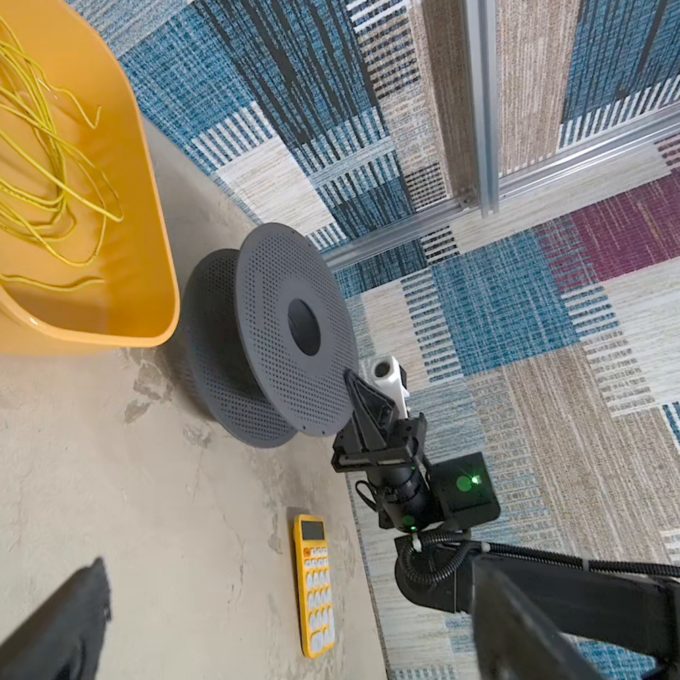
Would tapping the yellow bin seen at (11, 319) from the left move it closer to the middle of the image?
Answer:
yes
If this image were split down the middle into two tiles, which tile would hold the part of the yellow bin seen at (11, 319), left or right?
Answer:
left
